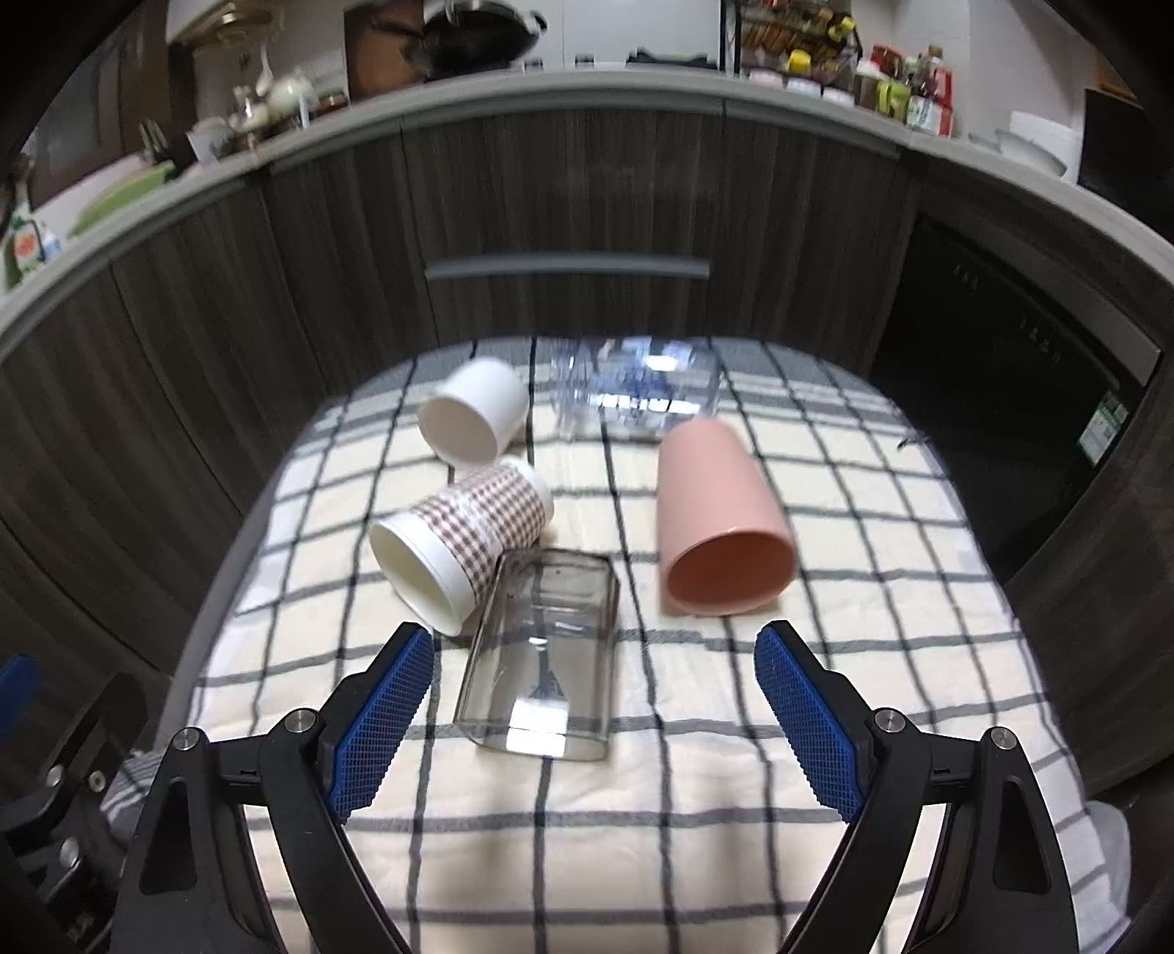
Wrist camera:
[INFO] width across the white cup located at (475, 412): 8 centimetres
[INFO] depth at the houndstooth paper cup located at (438, 551): 20 centimetres
